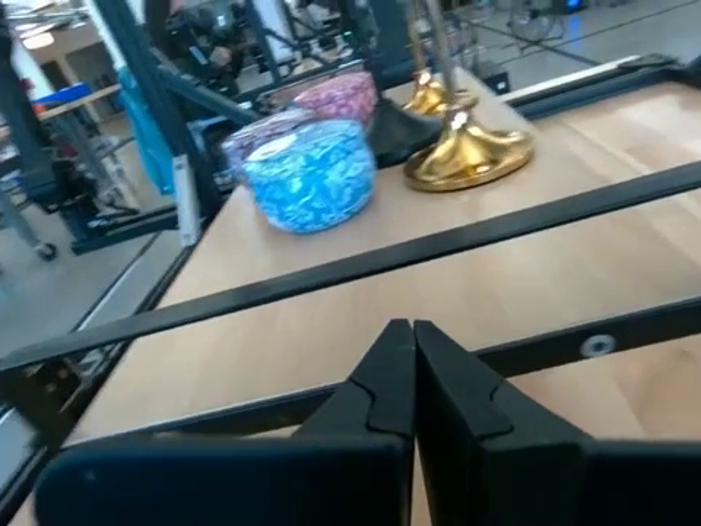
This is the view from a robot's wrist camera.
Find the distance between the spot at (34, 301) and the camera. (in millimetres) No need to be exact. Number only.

3259

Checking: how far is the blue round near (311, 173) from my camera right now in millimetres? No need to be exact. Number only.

212

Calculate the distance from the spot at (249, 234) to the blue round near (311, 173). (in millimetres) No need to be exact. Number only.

69

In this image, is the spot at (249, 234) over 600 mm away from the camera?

No.

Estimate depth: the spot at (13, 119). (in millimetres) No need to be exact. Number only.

758

